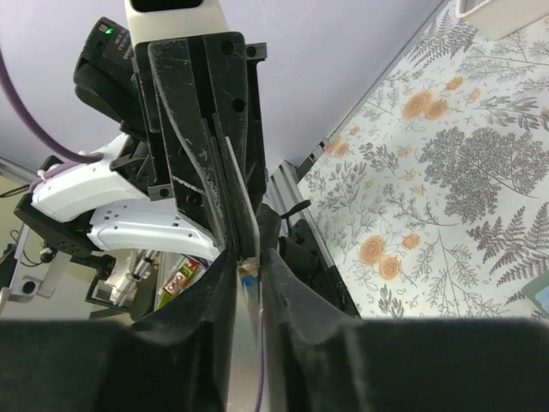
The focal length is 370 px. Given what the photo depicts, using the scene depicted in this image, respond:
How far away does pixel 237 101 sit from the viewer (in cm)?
20.2

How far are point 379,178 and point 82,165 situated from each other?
1.245 feet

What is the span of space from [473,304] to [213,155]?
0.934 feet

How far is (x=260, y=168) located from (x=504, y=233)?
250mm

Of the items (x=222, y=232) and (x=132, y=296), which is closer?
(x=222, y=232)

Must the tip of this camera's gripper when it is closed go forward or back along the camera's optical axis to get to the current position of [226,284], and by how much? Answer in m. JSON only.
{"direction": "back", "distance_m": 0.037}

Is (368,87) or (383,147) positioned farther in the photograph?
(368,87)

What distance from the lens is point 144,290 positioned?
1325 millimetres

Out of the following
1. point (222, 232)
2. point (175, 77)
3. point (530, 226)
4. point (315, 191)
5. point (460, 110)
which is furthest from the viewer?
point (315, 191)

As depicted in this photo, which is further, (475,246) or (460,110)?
(460,110)

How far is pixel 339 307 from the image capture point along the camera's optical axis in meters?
0.459

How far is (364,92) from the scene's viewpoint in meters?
0.740

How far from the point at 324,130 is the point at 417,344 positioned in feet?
2.519

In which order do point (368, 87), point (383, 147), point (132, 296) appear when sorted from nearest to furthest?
point (383, 147) < point (368, 87) < point (132, 296)

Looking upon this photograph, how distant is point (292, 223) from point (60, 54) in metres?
0.487

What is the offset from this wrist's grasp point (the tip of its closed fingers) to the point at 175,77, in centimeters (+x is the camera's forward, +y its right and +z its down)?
(4.6, -4.2, -8.8)

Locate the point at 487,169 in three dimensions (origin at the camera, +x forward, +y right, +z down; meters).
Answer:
(0.395, 0.219, -0.037)

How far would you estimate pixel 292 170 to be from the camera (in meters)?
0.776

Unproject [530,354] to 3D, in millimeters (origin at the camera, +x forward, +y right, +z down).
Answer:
(33, 22, 13)

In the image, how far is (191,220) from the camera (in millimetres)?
215

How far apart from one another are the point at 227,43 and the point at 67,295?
2.163m

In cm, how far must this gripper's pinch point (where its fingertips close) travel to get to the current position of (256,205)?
8.3

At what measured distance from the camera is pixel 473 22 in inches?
17.76

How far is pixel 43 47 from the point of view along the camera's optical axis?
59.0 centimetres

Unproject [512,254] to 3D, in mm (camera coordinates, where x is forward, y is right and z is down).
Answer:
(336, 208, 43)

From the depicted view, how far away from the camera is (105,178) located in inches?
14.84

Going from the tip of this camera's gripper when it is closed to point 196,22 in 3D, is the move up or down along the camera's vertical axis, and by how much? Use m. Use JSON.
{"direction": "up", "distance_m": 0.124}
